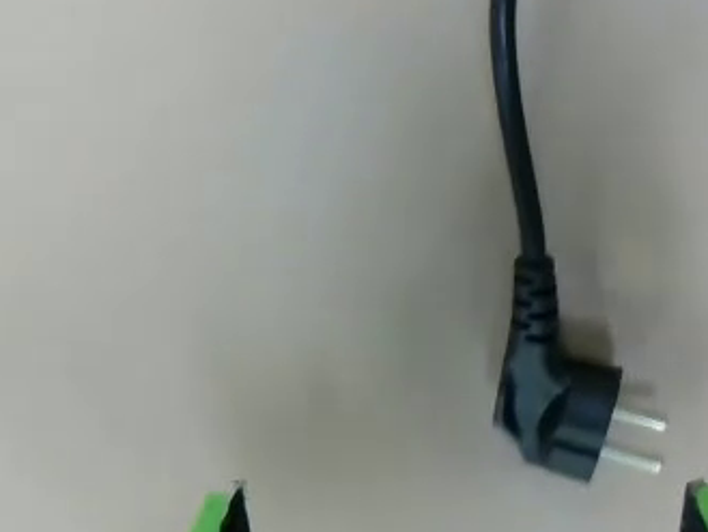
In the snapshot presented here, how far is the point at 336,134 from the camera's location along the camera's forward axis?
0.227m

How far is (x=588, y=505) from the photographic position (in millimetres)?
241

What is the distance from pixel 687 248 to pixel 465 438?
0.301 ft

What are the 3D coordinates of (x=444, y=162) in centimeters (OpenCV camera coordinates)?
(2.6, -3.0, 22.6)

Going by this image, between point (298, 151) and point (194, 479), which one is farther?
point (194, 479)

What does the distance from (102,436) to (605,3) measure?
21.3 centimetres

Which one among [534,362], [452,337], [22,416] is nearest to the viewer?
[534,362]

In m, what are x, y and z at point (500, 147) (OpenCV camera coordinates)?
(0.042, -0.035, 0.223)

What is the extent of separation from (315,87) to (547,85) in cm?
6.8

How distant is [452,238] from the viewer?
229mm

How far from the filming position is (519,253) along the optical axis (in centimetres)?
22.8

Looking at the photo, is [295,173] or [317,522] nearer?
[295,173]

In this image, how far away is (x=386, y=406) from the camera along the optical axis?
24.1 centimetres

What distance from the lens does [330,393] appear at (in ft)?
0.794

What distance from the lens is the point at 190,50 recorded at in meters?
0.226

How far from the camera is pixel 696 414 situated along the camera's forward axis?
232mm

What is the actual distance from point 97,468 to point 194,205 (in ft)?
0.325
